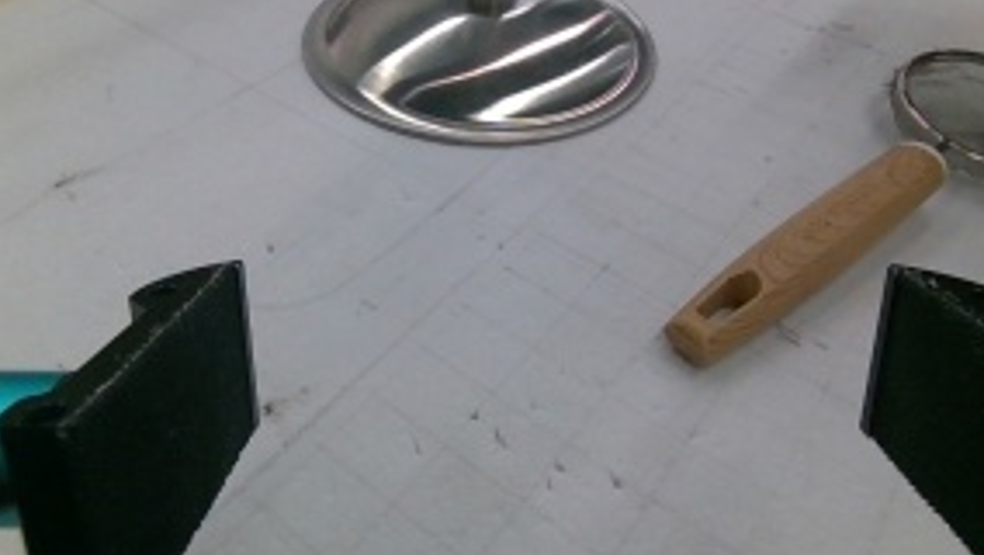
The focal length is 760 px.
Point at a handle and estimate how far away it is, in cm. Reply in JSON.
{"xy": [833, 230], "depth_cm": 22.8}
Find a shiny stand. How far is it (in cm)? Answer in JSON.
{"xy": [476, 50], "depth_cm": 31.1}
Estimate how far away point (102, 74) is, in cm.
29.6
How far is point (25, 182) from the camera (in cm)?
25.0
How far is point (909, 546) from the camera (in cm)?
17.8
